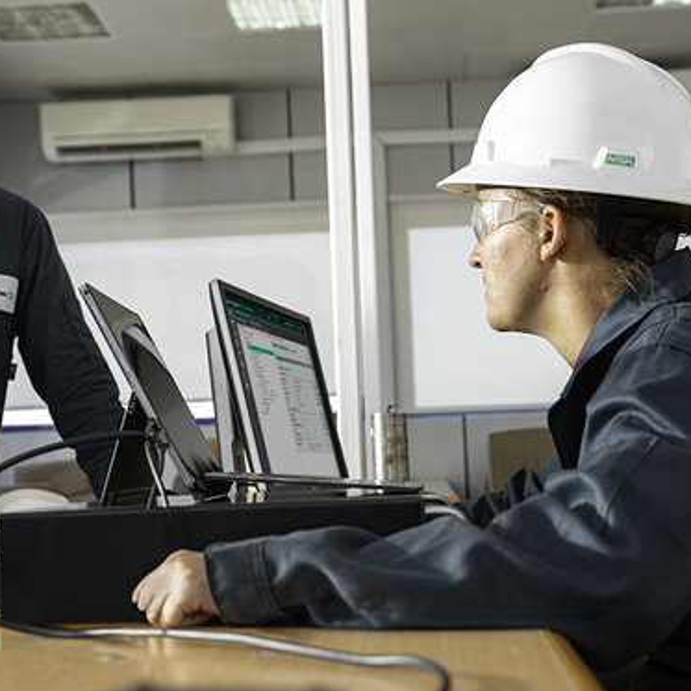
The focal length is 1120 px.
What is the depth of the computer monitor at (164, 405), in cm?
128.4
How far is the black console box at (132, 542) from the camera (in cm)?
102.2
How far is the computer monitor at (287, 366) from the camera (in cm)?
161.7
